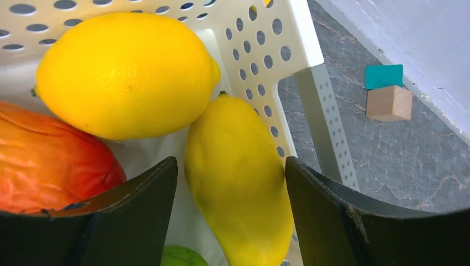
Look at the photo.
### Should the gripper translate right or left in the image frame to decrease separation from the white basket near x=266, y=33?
Right

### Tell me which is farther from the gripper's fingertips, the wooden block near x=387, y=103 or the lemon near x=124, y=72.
The wooden block

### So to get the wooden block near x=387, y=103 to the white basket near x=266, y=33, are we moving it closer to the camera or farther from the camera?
Closer

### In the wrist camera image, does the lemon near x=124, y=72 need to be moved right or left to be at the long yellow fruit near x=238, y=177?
Right

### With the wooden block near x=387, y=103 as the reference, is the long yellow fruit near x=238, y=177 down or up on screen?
Down

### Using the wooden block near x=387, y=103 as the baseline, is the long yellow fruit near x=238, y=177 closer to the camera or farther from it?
Closer

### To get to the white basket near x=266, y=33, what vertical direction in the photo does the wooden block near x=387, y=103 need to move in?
Up

